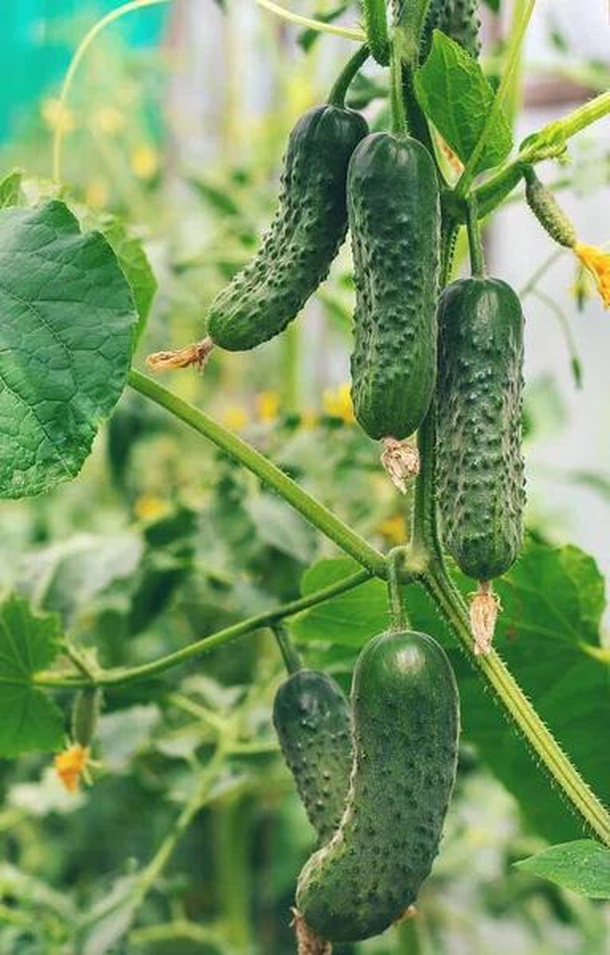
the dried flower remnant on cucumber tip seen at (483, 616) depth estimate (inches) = 23.3
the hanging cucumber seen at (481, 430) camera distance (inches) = 23.4
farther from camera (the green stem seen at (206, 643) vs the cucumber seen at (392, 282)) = green stem
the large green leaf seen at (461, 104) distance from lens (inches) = 24.0
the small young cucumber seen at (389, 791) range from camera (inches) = 23.1
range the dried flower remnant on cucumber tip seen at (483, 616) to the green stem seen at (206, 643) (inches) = 5.1
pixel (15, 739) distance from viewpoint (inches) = 29.8
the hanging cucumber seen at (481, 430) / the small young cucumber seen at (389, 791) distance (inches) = 4.7
